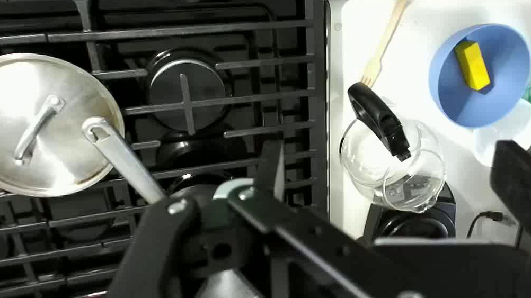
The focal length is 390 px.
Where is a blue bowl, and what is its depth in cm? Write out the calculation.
Position in the image: (474, 108)
Edge pixels: (429, 75), (528, 75)
Apparent span = 528 - 429 = 99 px
True span ≈ 16.2 cm
Distance = focal length * true span / apparent span = 390 * 16.2 / 99 = 63.8 cm
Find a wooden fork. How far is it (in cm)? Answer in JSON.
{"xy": [372, 68], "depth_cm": 62.7}
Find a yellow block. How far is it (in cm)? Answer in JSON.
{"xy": [467, 50], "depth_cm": 62.6}
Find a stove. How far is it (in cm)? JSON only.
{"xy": [214, 20], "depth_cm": 53.9}
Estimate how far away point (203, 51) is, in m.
0.560
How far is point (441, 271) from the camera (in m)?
0.087
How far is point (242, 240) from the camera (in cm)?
11.4
